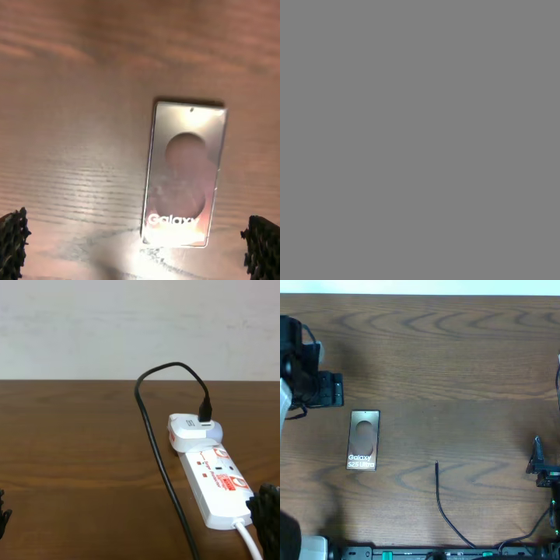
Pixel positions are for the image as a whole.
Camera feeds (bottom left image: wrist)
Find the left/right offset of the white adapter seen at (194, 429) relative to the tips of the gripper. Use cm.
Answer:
right: 9.5 centimetres
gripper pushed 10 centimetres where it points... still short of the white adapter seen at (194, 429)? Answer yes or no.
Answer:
yes
